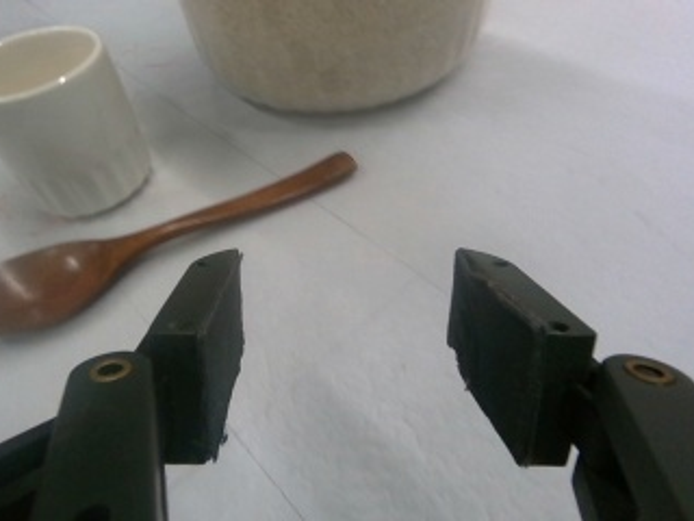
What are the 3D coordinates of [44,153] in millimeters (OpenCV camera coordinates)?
(-126, -45, 185)

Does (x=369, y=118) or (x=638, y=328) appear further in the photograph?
(x=369, y=118)

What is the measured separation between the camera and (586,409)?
0.234ft

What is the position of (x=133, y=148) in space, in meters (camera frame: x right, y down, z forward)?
(-0.102, -0.053, 0.216)

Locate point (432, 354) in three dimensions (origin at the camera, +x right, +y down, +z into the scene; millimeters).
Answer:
(30, 33, 170)

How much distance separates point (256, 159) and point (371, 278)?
0.320 feet

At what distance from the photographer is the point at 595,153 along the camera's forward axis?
0.236m

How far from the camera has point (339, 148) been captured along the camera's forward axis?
246mm

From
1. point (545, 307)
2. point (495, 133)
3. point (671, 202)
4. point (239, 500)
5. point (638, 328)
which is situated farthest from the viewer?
point (495, 133)

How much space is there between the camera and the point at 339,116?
0.263 m

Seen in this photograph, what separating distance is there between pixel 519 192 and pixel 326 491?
15.3 centimetres

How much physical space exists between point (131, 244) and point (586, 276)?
0.187 m

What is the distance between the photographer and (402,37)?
8.55 inches

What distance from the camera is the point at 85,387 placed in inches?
2.42

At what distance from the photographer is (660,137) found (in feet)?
0.790

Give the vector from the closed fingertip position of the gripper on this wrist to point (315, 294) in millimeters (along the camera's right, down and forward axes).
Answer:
(-11, 7, 75)

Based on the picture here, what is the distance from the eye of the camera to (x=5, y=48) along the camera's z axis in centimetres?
19.8

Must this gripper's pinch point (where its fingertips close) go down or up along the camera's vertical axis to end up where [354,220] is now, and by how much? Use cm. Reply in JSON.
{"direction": "up", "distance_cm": 2.4}

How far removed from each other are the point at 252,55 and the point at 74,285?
13.3cm

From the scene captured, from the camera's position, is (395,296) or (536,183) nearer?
(395,296)

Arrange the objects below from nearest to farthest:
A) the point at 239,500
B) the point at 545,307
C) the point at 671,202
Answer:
1. the point at 545,307
2. the point at 239,500
3. the point at 671,202

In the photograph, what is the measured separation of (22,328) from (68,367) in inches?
1.09

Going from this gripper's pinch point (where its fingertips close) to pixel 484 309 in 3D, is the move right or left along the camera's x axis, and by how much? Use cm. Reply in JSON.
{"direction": "right", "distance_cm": 2.6}

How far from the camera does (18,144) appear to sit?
0.590 feet

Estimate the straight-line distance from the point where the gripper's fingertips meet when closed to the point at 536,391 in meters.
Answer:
0.051

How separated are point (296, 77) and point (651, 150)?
0.566ft

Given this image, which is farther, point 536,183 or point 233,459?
point 536,183
